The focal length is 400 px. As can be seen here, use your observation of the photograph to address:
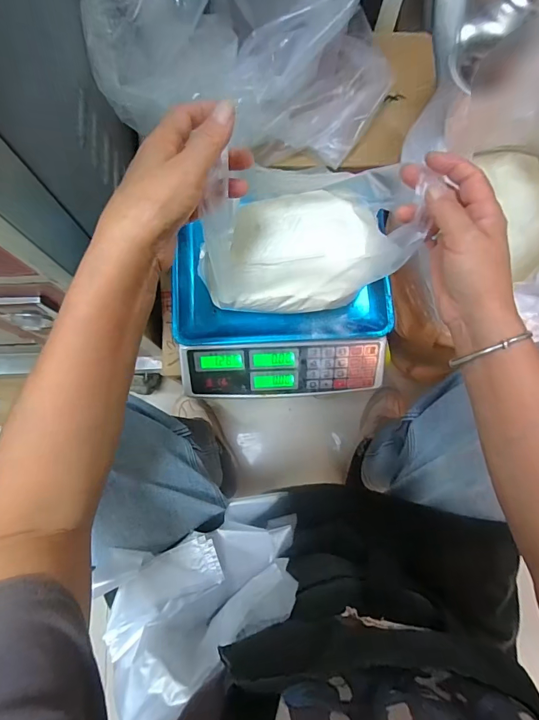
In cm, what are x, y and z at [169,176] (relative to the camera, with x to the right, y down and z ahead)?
(-6.3, -11.5, 25.2)

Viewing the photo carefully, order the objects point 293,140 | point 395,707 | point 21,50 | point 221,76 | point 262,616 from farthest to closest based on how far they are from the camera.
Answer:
point 293,140
point 221,76
point 262,616
point 21,50
point 395,707

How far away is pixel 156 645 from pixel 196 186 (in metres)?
0.413

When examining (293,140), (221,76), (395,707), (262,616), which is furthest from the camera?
(293,140)

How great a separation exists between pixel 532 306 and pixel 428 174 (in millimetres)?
199

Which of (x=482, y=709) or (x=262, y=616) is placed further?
(x=262, y=616)

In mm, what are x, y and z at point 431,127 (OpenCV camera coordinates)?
(189, -270, 470)

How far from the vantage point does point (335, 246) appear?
0.399 m

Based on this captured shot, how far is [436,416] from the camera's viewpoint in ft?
1.702

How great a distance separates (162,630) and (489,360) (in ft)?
1.311

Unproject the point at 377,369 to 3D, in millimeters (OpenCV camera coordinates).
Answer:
(149, 13, 555)

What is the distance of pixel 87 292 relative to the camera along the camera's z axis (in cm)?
24.5

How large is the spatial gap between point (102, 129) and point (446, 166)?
35.2 cm

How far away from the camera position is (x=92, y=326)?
0.249 meters

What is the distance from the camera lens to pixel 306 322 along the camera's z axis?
50.5cm

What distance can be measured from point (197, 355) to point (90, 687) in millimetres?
366

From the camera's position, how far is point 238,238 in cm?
48.1

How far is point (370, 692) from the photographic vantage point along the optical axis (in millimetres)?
246

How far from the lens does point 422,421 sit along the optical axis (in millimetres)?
538

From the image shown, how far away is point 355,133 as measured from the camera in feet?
1.737

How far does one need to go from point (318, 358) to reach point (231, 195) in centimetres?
27.2

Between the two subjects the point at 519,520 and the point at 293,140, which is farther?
the point at 293,140

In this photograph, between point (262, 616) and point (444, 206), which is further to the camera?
point (262, 616)
